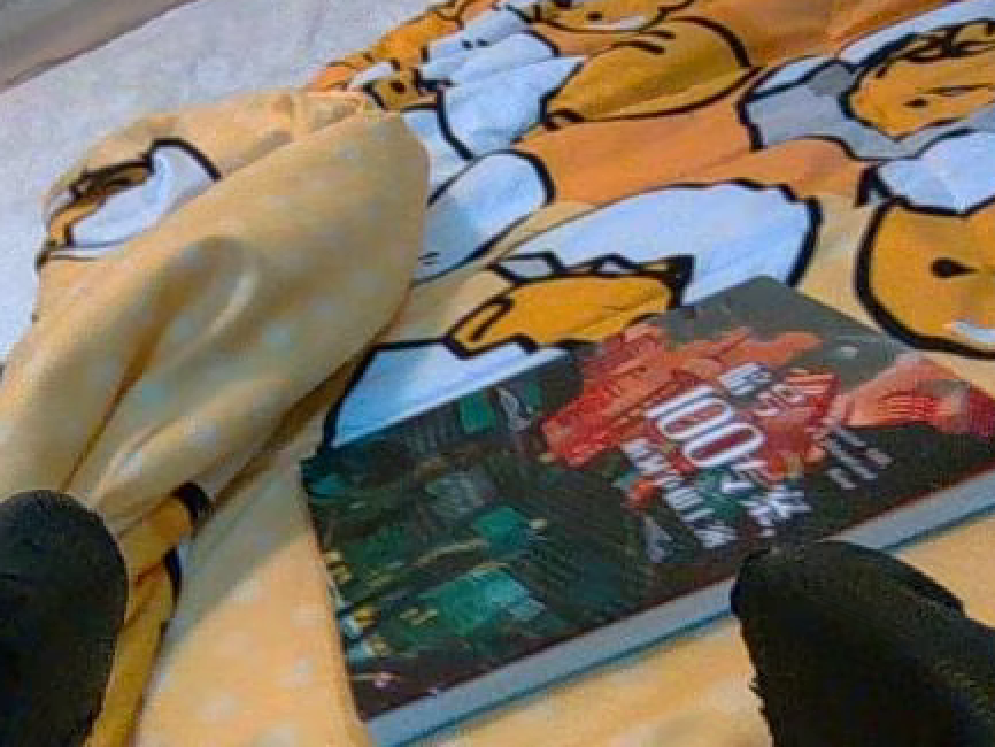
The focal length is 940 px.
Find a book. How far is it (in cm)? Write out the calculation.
Position in the image: (525, 534)
Edges: (336, 608), (937, 365)
Span in pixels = √((937 - 336)² + (608 - 365)²) = 648 px
Physical span ≈ 19.5 cm
Distance from the camera = focal length · physical span / span in pixels = 940 · 19.5 / 648 = 28.3 cm
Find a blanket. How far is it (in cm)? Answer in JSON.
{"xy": [626, 127], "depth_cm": 51.6}
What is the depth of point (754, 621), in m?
0.102
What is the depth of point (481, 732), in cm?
25.3
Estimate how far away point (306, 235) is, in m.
0.362
